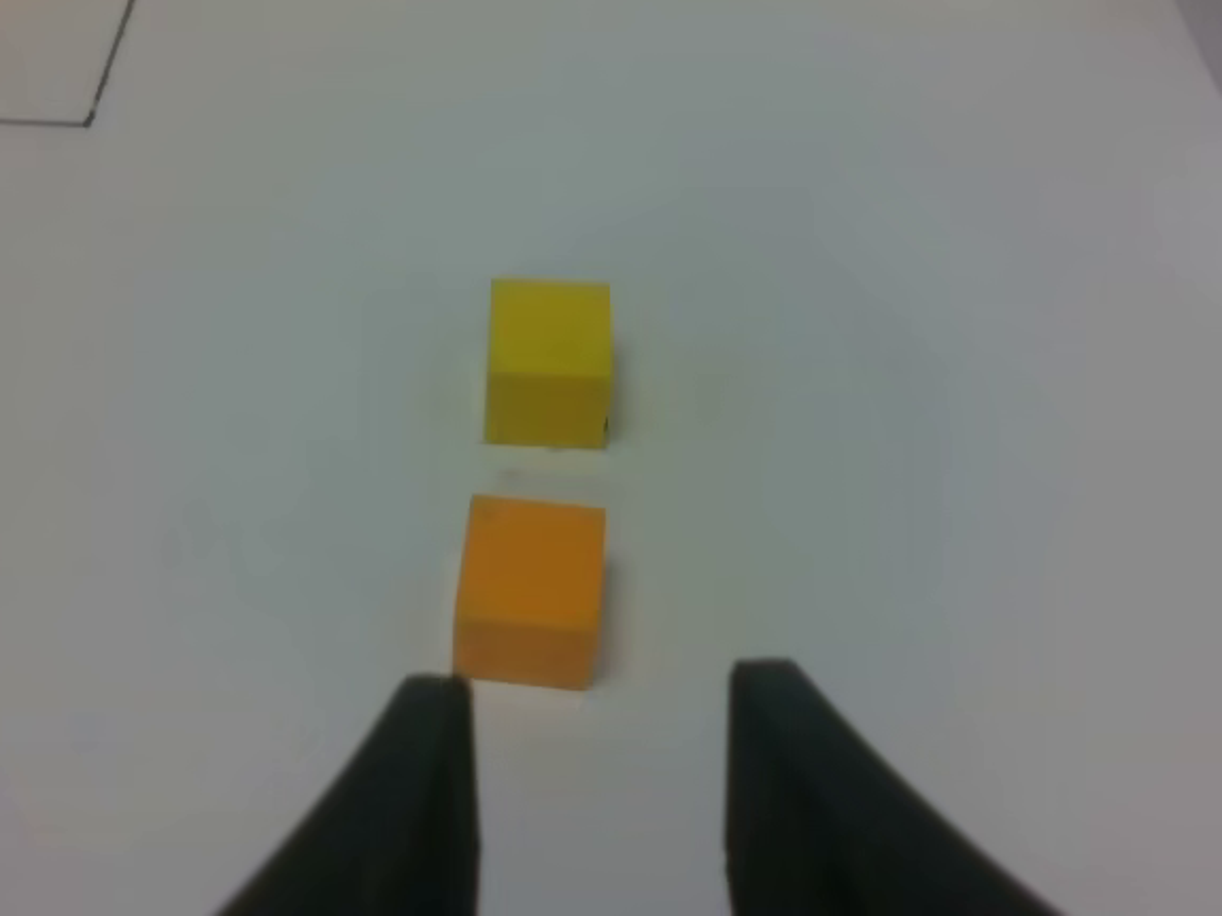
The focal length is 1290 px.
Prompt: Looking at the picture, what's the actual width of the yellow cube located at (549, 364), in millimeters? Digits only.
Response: 40

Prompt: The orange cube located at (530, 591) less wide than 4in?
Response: yes

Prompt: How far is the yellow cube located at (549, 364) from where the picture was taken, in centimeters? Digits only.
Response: 41.4

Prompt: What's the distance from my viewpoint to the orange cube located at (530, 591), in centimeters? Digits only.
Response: 36.3

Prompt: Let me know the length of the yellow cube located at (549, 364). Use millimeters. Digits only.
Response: 56

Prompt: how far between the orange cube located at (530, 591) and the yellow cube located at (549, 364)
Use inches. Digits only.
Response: 3.3

